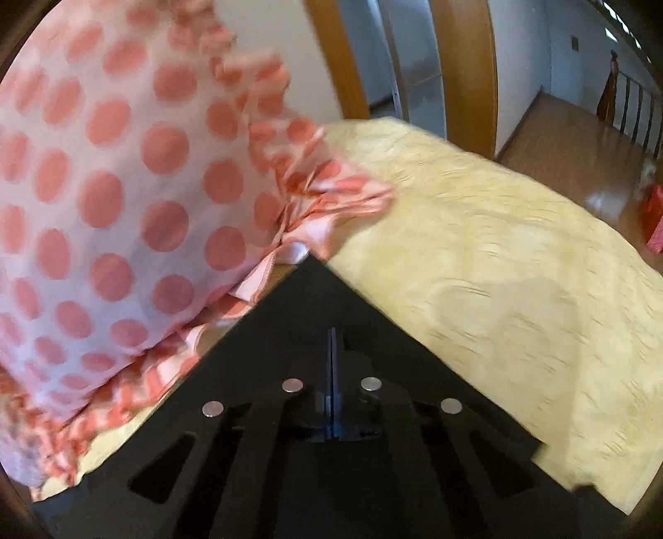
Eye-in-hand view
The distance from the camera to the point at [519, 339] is 0.095 m.
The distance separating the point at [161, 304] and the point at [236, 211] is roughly 0.071 m.
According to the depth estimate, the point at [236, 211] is 0.139 m from the camera.
